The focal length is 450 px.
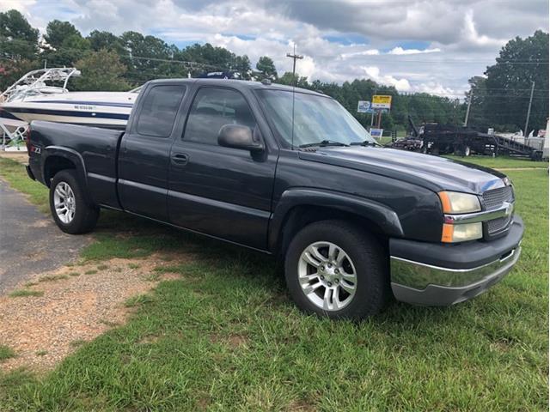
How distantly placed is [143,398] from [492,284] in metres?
2.44

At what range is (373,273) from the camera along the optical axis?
3.11 metres

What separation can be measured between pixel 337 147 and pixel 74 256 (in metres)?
3.02

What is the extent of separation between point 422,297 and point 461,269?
0.32 metres

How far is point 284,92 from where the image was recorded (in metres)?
4.29

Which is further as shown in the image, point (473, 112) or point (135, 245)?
point (473, 112)

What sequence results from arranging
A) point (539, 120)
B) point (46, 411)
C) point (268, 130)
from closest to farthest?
point (46, 411)
point (268, 130)
point (539, 120)

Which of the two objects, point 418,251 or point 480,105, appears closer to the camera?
point 418,251

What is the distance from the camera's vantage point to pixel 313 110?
4.36m

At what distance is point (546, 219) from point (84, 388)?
800 cm

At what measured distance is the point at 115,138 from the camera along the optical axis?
4.84 meters

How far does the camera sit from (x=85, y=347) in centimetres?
292

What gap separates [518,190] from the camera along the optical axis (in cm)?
1248

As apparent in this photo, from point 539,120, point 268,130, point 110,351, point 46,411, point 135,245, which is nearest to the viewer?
point 46,411

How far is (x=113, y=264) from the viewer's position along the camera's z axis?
4578 millimetres

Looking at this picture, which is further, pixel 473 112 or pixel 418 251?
pixel 473 112

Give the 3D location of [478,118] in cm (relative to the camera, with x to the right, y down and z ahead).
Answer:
(3488, -1497, 7700)

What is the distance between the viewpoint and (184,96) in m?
4.46

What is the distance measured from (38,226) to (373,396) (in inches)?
203

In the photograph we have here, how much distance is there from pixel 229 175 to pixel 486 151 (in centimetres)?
3278

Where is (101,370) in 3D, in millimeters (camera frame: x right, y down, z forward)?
(-1026, 975, 2658)

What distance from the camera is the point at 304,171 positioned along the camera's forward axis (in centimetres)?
346

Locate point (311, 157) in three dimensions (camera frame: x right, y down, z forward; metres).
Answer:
(0.29, -0.38, 3.51)
